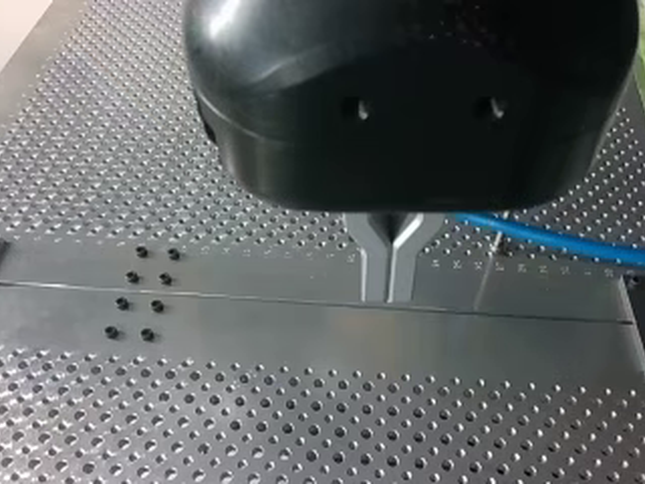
camera proximity the point at column 228, row 240 vs the point at column 23, row 368: the point at column 23, row 368
camera proximity the point at column 631, row 335 vs the point at column 639, row 218: the point at column 631, row 335
the point at column 639, row 218 ↔ the point at column 23, row 368 distance: 58.5 centimetres
the point at column 41, row 291 distance to camera: 55.3 centimetres
